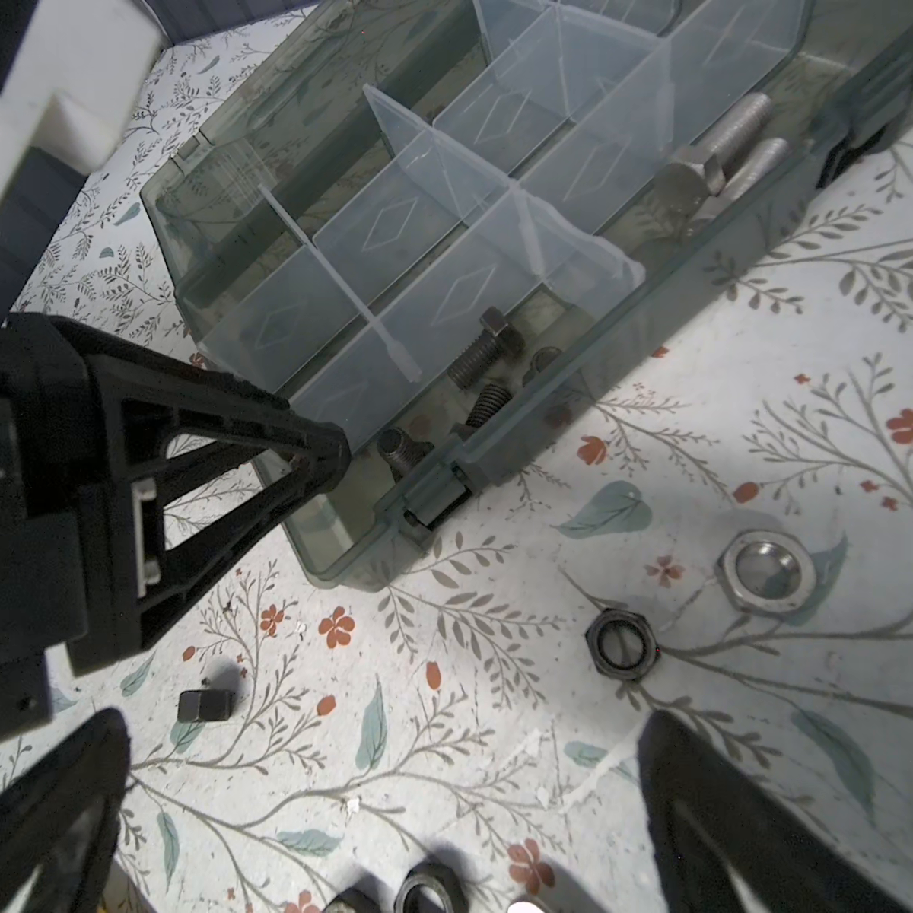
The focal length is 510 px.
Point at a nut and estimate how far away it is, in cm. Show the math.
Position in the image: (763, 568)
Endpoints: (756, 613), (777, 532)
Apparent size = √((777 - 756)² + (613 - 532)²) = 84 px
Actual size ≈ 2.5 cm
Distance = focal length · actual size / apparent size = 510 · 2.5 / 84 = 15.2 cm
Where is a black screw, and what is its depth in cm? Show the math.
Position in the image: (499, 340)
Endpoints: (451, 379), (510, 325)
Apparent size = √((510 - 451)² + (379 - 325)²) = 80 px
Actual size ≈ 3.3 cm
Distance = focal length · actual size / apparent size = 510 · 3.3 / 80 = 21.0 cm
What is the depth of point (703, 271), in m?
0.181
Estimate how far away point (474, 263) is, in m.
0.210
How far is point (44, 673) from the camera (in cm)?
10.0
